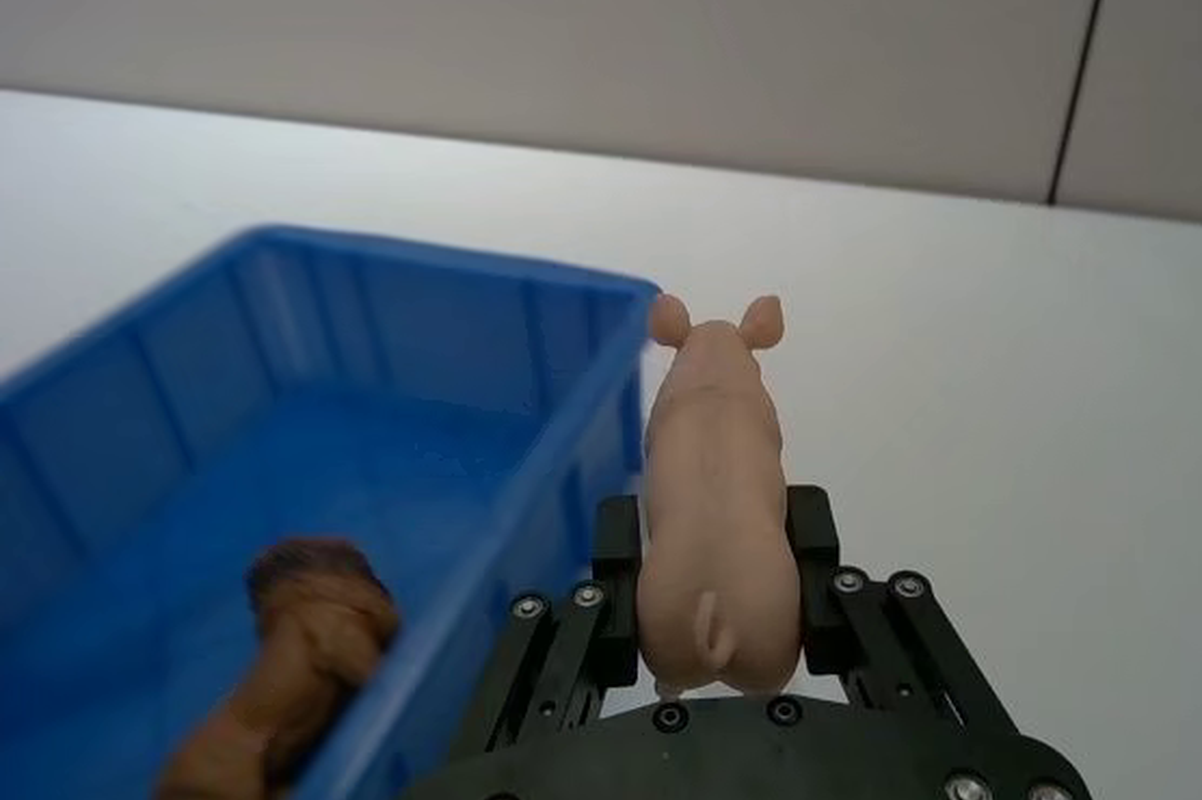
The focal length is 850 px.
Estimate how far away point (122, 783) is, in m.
0.221
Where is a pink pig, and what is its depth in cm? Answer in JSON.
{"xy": [718, 582], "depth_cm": 14.8}
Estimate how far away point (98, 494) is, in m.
0.278
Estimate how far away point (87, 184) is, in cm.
52.6
